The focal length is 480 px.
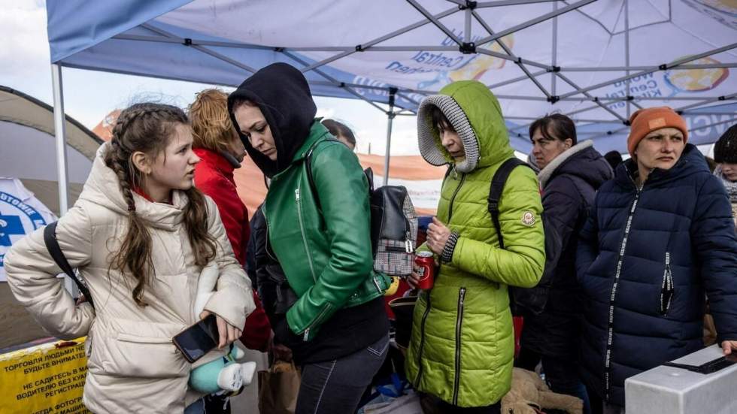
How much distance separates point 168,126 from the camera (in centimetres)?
151

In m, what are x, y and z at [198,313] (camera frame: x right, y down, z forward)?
(-0.53, 0.33, 1.47)

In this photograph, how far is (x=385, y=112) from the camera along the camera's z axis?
6.04m

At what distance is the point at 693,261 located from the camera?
1776mm

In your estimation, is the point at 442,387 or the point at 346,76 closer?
the point at 442,387

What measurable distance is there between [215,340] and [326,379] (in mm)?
365

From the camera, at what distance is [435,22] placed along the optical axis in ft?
12.4

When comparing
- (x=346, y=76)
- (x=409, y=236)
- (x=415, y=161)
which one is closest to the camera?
(x=409, y=236)

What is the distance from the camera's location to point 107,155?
1.44 meters

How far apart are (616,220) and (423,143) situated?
0.87 metres

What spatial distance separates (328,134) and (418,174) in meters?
9.35

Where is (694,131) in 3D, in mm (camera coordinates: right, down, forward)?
(5271, -1228, 7684)

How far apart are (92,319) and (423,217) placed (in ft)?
7.68

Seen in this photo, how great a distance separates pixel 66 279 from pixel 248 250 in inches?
33.8

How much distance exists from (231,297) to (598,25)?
4.92m

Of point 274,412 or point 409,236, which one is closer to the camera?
point 409,236

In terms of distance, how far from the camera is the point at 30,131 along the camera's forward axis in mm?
3953

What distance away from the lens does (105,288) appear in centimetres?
141

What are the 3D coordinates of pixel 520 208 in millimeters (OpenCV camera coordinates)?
(538, 5, 1688)

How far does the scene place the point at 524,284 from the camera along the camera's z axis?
5.51 feet

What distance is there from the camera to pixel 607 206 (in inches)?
80.2

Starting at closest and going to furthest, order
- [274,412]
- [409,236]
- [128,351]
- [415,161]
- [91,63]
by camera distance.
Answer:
[128,351]
[409,236]
[274,412]
[91,63]
[415,161]

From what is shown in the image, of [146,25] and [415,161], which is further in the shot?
[415,161]
